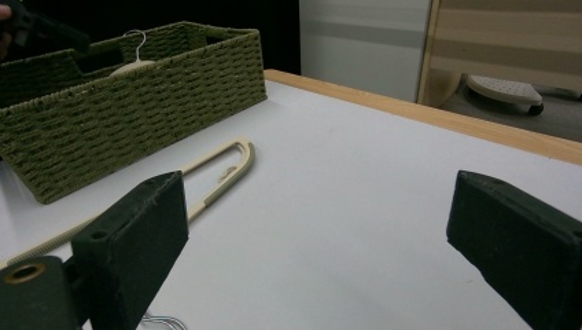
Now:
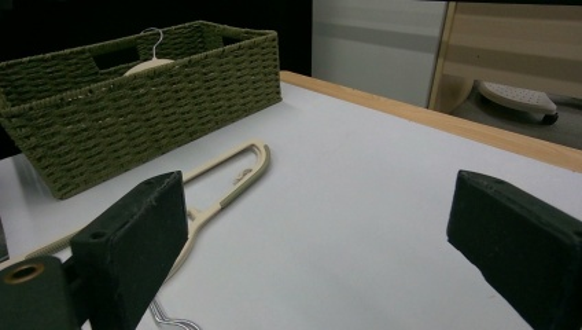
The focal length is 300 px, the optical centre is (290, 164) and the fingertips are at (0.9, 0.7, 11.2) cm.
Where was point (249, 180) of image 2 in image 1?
[233, 178]
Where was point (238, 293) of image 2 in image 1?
[223, 289]
